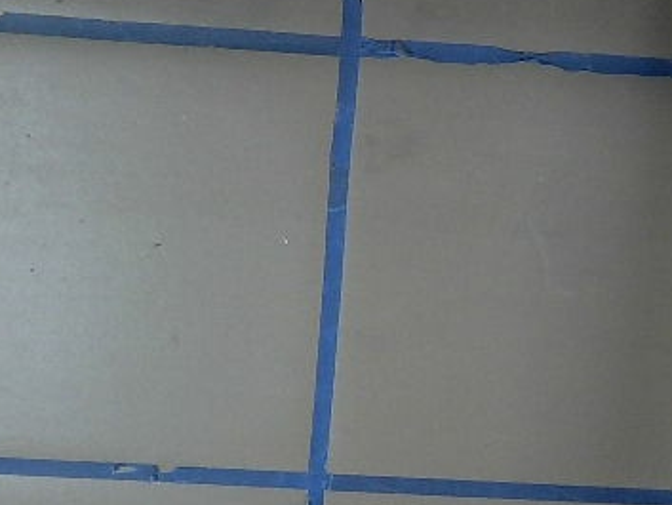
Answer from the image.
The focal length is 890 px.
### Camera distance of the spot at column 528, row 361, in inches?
19.4 inches.

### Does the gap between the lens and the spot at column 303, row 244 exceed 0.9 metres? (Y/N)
N.

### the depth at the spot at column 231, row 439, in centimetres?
It's 49.7 centimetres away.

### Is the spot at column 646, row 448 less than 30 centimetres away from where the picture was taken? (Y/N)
N.

